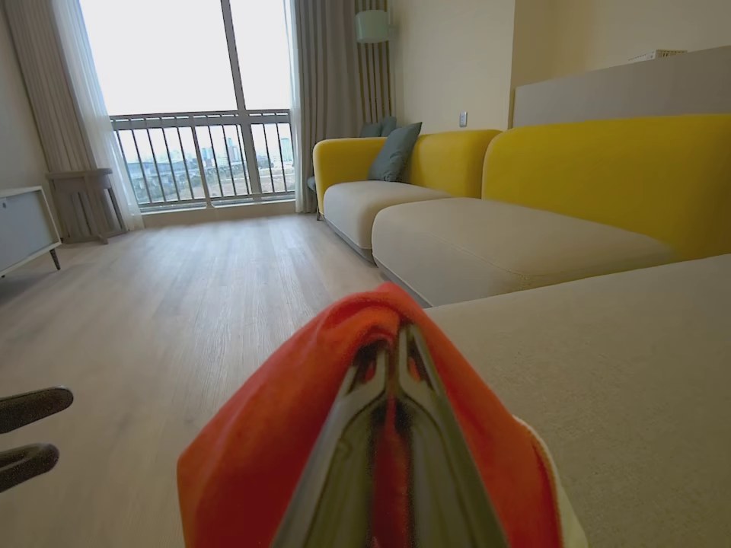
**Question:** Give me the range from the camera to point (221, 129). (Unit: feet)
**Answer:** 12.3

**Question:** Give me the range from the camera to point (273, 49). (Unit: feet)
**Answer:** 12.1

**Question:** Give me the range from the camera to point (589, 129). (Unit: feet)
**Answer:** 4.3

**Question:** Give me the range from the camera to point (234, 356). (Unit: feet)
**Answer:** 4.2

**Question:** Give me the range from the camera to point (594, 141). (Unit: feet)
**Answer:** 4.1

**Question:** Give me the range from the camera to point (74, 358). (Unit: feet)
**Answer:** 4.5

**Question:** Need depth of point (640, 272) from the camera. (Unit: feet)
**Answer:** 2.3

